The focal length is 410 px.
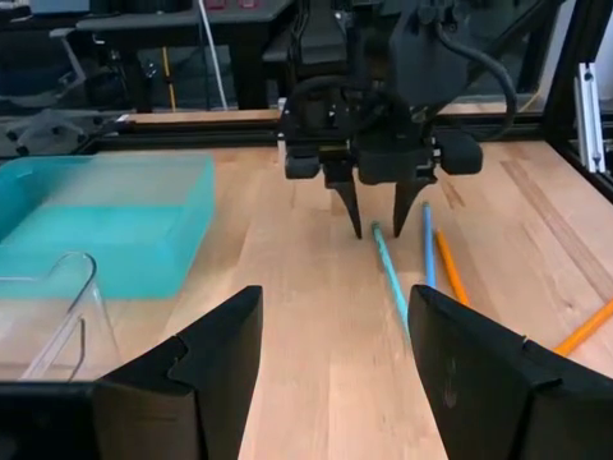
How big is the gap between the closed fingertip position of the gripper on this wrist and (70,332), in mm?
179

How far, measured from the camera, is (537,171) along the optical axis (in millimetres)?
555

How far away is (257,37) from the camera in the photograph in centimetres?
88.6

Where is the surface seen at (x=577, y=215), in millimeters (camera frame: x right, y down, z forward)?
(307, -17, 469)

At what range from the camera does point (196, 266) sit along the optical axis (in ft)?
1.36

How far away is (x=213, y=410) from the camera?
6.5 cm

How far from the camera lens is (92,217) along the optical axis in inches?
19.45

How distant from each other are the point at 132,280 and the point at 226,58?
714 millimetres

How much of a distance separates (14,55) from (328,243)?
10.499ft

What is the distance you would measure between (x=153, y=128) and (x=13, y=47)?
9.072 ft

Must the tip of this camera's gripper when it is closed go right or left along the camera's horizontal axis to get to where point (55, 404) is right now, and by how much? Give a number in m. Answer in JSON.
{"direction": "left", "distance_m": 0.030}

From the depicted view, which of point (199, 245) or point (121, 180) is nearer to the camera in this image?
point (199, 245)

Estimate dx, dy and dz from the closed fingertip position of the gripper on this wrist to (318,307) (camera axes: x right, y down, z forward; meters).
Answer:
(0.002, 0.047, 0.252)

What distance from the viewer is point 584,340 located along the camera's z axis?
32.1 cm

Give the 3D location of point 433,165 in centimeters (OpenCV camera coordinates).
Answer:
(11.7, -5.9, 38.4)

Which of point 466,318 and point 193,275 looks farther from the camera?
point 193,275

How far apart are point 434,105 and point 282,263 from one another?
20.4 cm

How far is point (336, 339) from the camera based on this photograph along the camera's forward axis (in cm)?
33.0

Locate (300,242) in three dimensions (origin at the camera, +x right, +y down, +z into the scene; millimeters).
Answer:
(-6, 13, 442)

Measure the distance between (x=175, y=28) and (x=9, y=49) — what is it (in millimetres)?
2544

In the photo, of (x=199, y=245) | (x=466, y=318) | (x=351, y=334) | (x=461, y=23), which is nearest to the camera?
(x=466, y=318)

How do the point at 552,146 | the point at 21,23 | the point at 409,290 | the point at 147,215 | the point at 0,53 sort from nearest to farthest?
1. the point at 409,290
2. the point at 147,215
3. the point at 552,146
4. the point at 21,23
5. the point at 0,53

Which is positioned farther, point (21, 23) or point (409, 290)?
point (21, 23)

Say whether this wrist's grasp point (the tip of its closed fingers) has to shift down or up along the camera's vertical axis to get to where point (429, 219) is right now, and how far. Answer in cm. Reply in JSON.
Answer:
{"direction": "up", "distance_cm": 3.2}

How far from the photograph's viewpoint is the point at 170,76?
2.26 meters

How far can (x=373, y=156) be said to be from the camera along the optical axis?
1.117 feet
